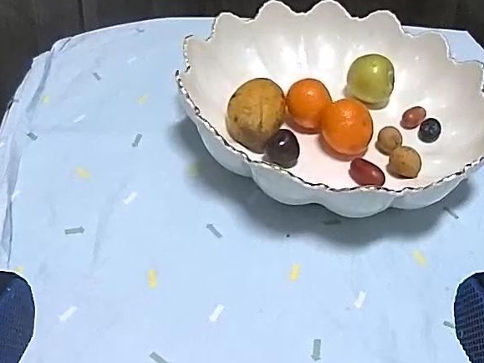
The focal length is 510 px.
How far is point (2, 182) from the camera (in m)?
0.382
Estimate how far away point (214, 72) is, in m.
0.475
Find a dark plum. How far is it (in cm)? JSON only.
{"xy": [282, 149], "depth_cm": 41.0}
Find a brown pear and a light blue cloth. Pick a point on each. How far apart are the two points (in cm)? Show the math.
Brown pear: pixel (255, 114), depth ≈ 42.7 cm
Light blue cloth: pixel (251, 356), depth ≈ 29.0 cm
Gap across the image ≈ 15.0 cm
Depth gap = 42.7 - 29.0 = 13.7 cm
Total distance = √(gap across the image² + depth gap²) = √(15.0² + 13.7²) = 20.3 cm
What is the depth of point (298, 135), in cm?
45.2
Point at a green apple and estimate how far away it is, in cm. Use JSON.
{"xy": [372, 80], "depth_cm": 47.4}
